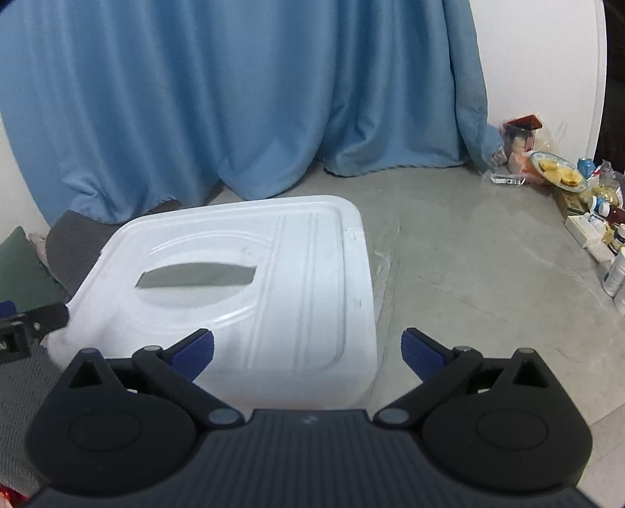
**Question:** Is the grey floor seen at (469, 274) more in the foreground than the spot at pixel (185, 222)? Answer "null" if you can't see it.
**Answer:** no

